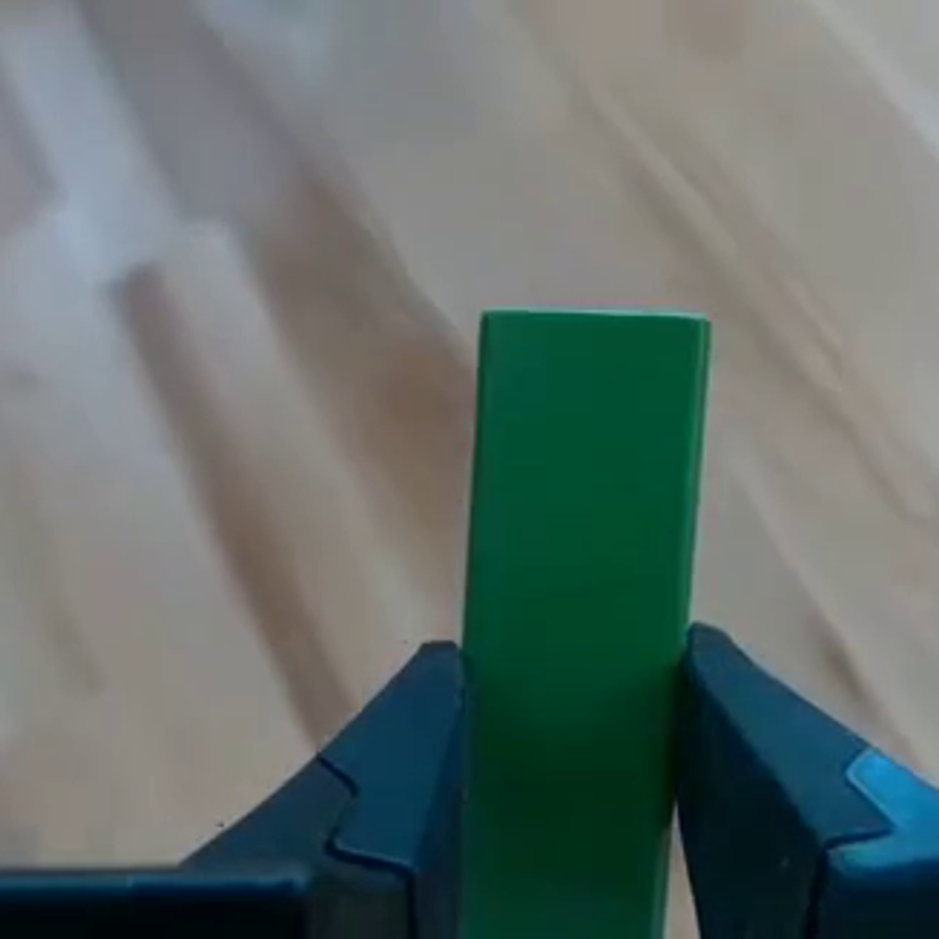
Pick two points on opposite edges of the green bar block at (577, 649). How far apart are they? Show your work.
True span ≈ 2.4 cm
Endpoints: (462, 643), (680, 656)
Span in pixels = √((680 − 462)² + (656 − 643)²) = 218 px
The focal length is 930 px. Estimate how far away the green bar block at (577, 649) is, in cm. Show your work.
Depth = focal length × true span / span in pixels = 930 × 2.4 / 218 = 10.2 cm
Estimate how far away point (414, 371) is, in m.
0.265
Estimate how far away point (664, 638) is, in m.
0.100
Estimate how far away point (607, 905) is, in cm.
10.2
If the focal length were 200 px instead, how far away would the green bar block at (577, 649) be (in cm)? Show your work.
Depth = focal length × true span / span in pixels = 200 × 2.4 / 218 = 2.2 cm
